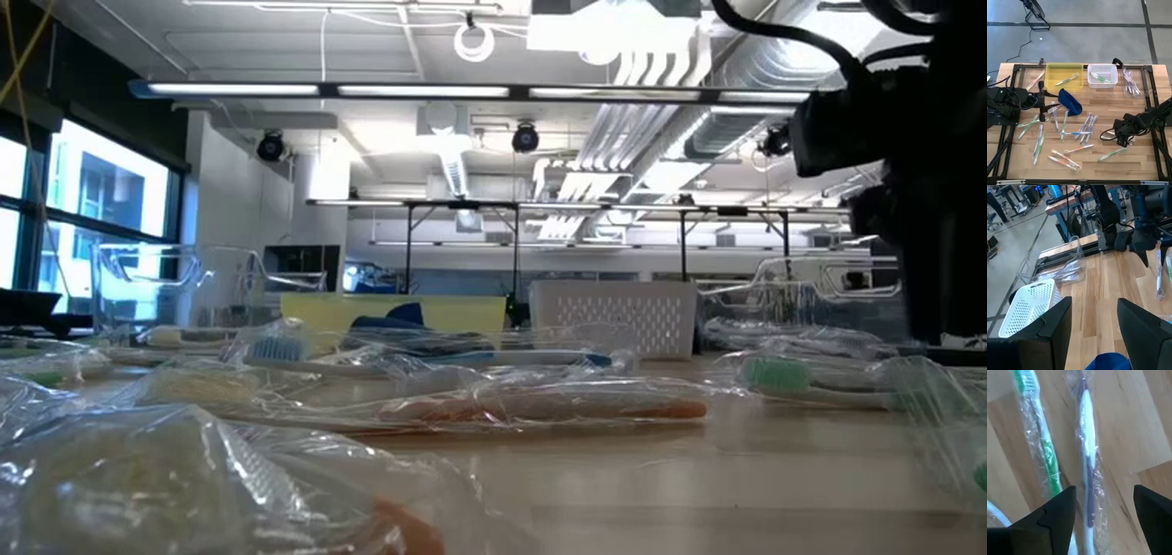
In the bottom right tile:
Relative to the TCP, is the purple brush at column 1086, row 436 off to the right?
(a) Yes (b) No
b
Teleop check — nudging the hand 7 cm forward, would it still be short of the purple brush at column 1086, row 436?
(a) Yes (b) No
b
